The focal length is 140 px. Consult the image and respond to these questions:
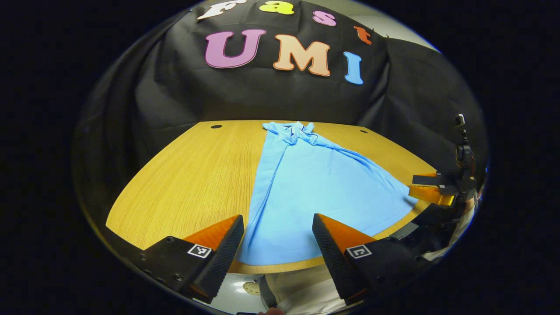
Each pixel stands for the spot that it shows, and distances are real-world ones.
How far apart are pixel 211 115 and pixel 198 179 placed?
547 mm

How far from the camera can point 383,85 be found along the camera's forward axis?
67.3 centimetres

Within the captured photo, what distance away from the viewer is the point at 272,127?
1.766 feet

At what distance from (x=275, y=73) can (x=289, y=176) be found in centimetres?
63.6

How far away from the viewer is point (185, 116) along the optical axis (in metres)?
0.594

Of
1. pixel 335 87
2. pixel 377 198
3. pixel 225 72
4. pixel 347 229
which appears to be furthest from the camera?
pixel 335 87

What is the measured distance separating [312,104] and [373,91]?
1.683ft

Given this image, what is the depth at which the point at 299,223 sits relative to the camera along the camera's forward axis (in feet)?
0.612

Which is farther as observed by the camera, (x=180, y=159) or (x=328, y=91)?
(x=328, y=91)

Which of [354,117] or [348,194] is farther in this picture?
[354,117]

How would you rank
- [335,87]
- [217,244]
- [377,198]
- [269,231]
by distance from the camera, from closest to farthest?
[217,244] → [269,231] → [377,198] → [335,87]

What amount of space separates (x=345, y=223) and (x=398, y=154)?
52.1 cm

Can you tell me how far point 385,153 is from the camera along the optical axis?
1.472 ft

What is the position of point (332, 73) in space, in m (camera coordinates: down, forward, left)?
(-0.586, 0.623, -0.310)

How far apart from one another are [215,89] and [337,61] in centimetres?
72.6

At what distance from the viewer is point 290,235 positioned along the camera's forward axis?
16.7 cm

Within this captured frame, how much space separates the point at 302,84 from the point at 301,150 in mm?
506

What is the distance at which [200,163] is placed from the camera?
12.17 inches

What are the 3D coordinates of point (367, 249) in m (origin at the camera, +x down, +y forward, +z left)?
(0.068, 0.062, -0.060)

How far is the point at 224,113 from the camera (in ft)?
2.180

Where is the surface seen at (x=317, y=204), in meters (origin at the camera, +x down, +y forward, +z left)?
(0.084, 0.220, -0.064)

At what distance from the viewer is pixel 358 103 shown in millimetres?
743

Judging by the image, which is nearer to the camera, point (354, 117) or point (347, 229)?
point (347, 229)
